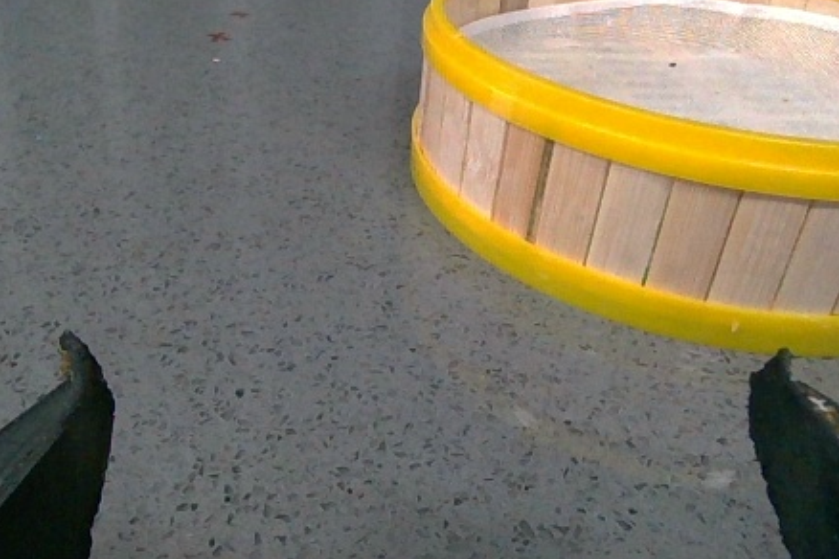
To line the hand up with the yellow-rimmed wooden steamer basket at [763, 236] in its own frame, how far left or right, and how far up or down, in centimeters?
Right by 10.3 centimetres; down by 3.5 centimetres
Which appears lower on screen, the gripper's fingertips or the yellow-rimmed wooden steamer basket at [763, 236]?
The gripper's fingertips
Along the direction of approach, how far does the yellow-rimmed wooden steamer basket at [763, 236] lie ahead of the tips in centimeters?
10.2 centimetres
